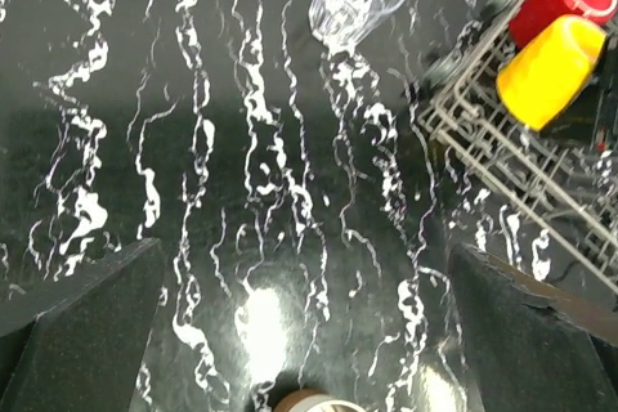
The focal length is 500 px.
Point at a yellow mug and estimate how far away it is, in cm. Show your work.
Pixel: (547, 75)
Opposite edges: (529, 45), (578, 93)
Apparent size = √((578 − 529)² + (93 − 45)²) = 69 px
Physical size ≈ 6.9 cm
Distance = focal length × physical size / apparent size = 500 × 6.9 / 69 = 50.0 cm
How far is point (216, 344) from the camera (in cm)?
45.0
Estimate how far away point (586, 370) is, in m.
0.081
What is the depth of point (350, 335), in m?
0.486
